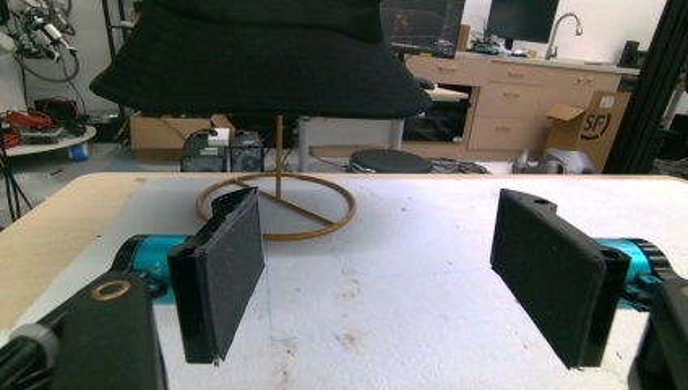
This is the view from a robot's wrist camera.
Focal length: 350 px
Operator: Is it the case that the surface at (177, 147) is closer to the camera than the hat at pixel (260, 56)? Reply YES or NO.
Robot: NO
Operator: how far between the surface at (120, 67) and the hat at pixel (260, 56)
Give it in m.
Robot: ~0.086 m
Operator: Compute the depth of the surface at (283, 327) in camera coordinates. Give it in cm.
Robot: ~20.8 cm
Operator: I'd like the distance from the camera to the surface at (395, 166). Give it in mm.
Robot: ~1278 mm
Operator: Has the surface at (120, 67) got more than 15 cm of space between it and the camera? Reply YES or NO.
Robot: YES
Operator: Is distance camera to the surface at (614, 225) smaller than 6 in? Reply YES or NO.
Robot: NO
